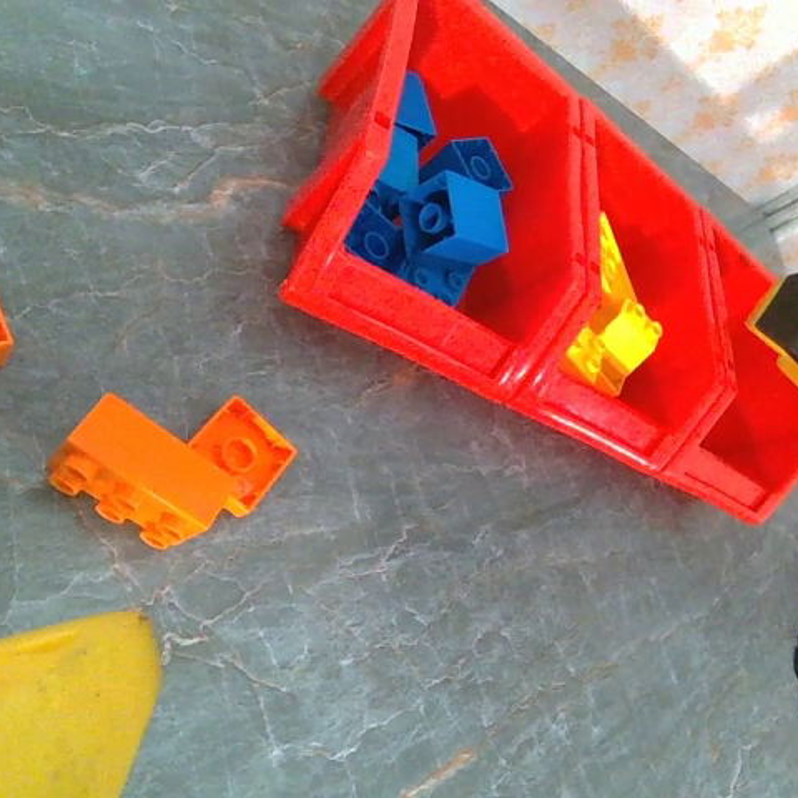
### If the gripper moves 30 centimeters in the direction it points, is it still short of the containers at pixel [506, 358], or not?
No.

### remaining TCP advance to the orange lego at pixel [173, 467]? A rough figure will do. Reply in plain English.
In the gripper's forward direction, the gap from the tips to the orange lego at pixel [173, 467] measures 10 centimeters.

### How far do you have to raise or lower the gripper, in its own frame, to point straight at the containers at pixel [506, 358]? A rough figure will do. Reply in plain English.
The gripper's vertical error to the containers at pixel [506, 358], expressed in its own frame, is 4 centimeters down.

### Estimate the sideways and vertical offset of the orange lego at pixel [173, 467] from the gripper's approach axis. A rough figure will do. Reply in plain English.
To center the orange lego at pixel [173, 467] on the tool axis, the gripper moves 9 centimeters to the left and 3 centimeters down.

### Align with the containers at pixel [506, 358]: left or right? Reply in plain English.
Measured against the claw, the containers at pixel [506, 358] lies right.

